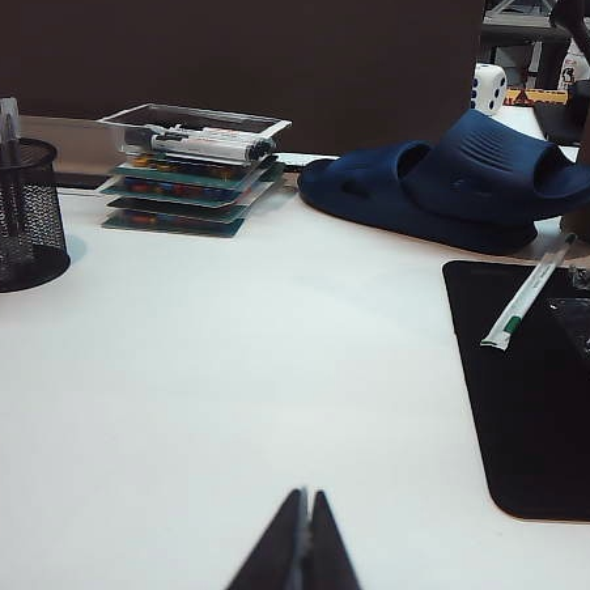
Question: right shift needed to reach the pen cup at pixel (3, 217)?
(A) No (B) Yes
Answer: (A)

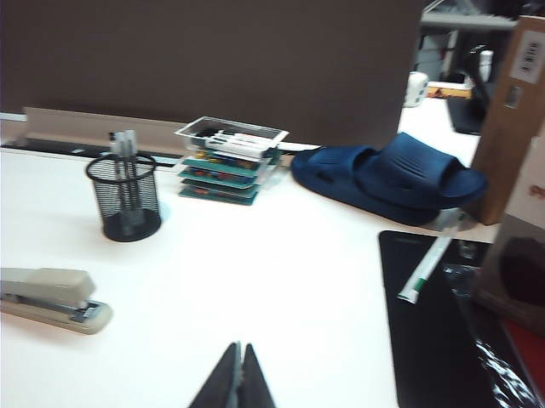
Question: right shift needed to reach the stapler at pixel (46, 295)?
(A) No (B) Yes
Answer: (A)

